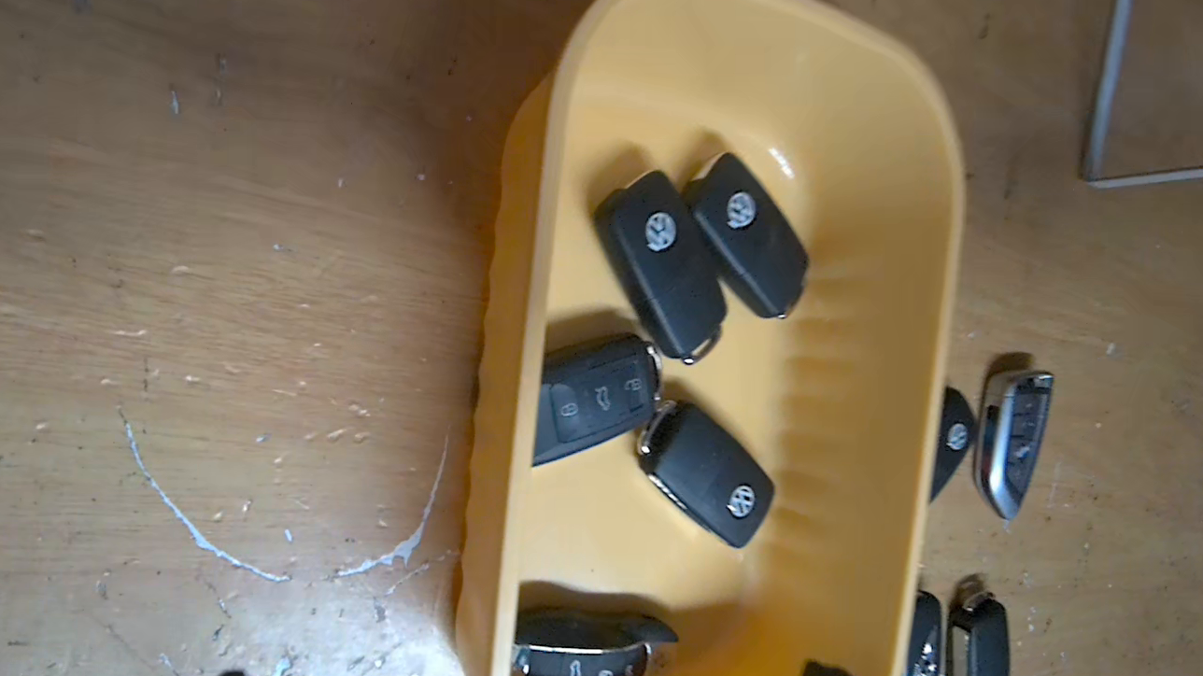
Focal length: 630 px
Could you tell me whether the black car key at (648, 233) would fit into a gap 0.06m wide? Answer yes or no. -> yes
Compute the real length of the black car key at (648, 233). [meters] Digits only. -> 0.067
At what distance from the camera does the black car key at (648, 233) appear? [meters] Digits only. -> 0.231
